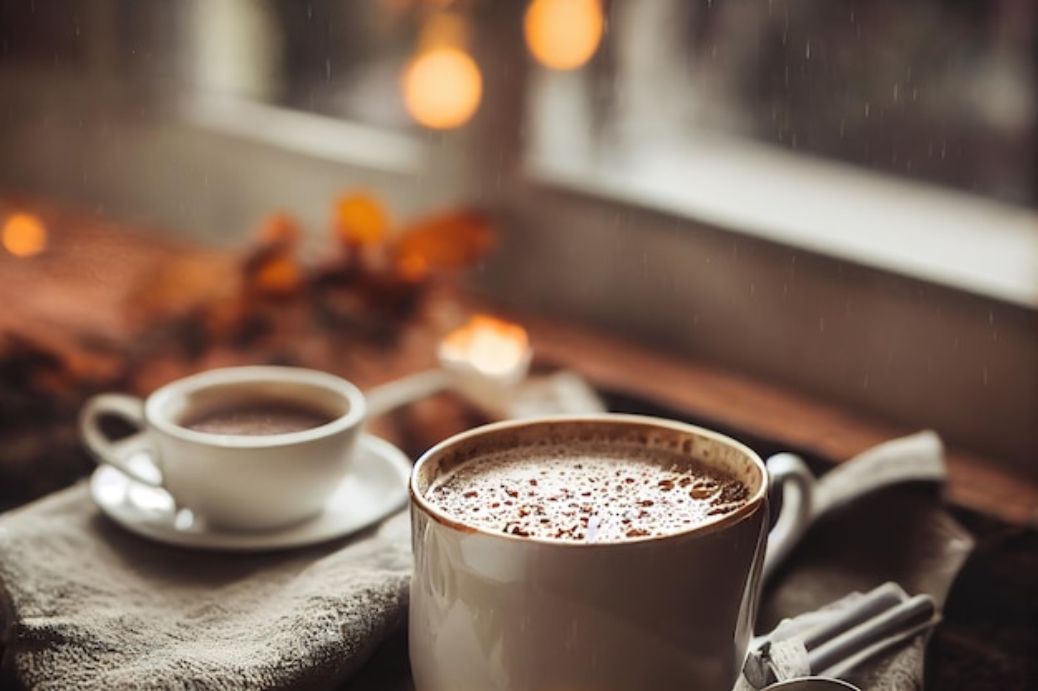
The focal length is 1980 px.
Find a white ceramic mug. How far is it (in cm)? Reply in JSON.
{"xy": [236, 456], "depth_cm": 74.3}
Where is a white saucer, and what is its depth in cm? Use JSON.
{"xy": [335, 517], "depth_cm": 76.9}
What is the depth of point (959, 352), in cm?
100.6
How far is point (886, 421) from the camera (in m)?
1.03
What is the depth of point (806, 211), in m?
1.10
